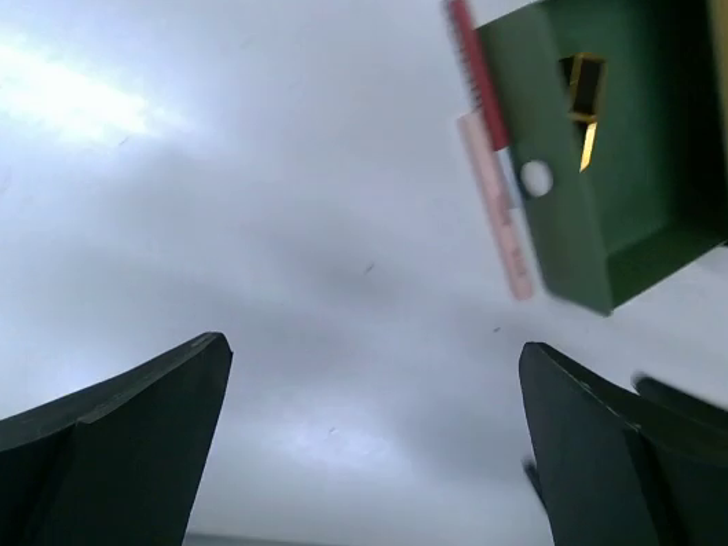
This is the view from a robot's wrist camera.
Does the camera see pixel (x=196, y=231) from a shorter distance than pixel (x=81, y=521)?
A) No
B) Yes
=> A) No
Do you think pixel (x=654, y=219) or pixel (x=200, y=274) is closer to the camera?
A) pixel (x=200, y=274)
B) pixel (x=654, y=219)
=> A) pixel (x=200, y=274)
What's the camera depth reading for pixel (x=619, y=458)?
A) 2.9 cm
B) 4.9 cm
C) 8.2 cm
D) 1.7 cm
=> C) 8.2 cm
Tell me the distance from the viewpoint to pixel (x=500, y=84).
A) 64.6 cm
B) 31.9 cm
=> B) 31.9 cm
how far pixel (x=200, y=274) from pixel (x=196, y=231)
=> 2.3 cm.
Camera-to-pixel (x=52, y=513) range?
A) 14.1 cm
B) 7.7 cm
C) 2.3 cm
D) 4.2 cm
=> B) 7.7 cm
